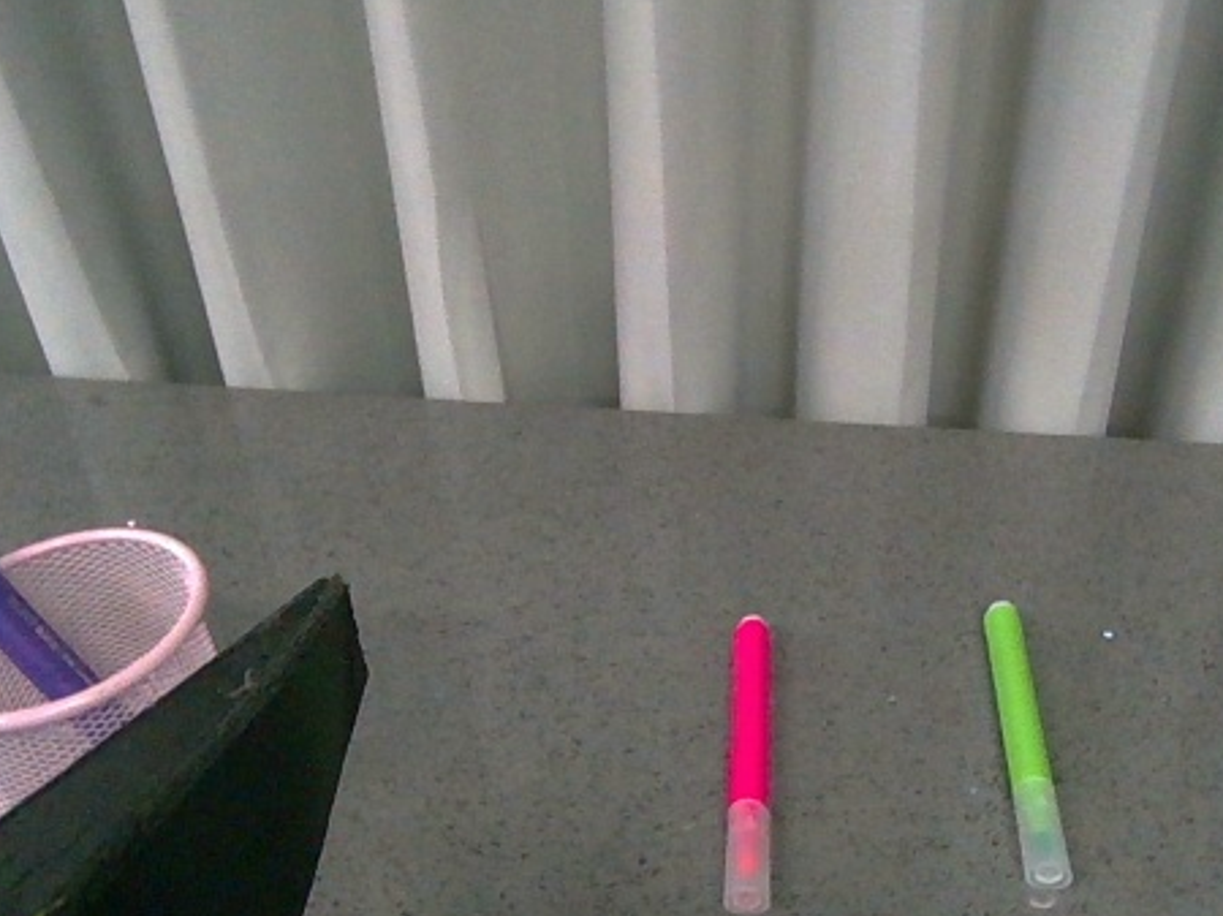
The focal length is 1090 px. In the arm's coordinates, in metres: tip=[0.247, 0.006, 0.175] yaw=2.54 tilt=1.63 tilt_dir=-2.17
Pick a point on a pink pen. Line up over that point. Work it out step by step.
Pink pen: at (754, 645)
Where the gripper would land: below the picture
Error right in the picture ≈ 0.007 m
Error up in the picture ≈ 0.276 m
Picture right, in the arm's axes = (cos(yaw), sin(yaw)) = (cos(2.54), sin(2.54)) = (-0.824, 0.566)
Picture up, in the arm's axes = (-sin(yaw), cos(yaw)) = (-0.566, -0.824)
Move = error right × picture right + error up × picture up = 0.007 × (-0.824, 0.566) + 0.276 × (-0.566, -0.824) = (-0.162, -0.223) m
Goal = tip + move = (0.247, 0.006) + (-0.162, -0.223) = (0.085, -0.217) m
Length of the move = √((-0.162)² + (-0.223)²) = 0.276 m
Lined up to begin with (within 0.02 m)? 0.276 ≥ 0.02, so no
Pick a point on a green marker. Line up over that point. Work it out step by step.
Green marker: at (1012, 683)
Where the gripper would land: below the picture
Error right in the picture ≈ 0.111 m
Error up in the picture ≈ 0.253 m
Picture right, in the arm's axes = (cos(yaw), sin(yaw)) = (cos(2.54), sin(2.54)) = (-0.824, 0.566)
Picture up, in the arm's axes = (-sin(yaw), cos(yaw)) = (-0.566, -0.824)
Move = error right × picture right + error up × picture up = 0.111 × (-0.824, 0.566) + 0.253 × (-0.566, -0.824) = (-0.235, -0.146) m
Goal = tip + move = (0.247, 0.006) + (-0.235, -0.146) = (0.012, -0.140) m
Length of the move = √((-0.235)² + (-0.146)²) = 0.277 m
Lined up to begin with (within 0.02 m)? 0.277 ≥ 0.02, so no
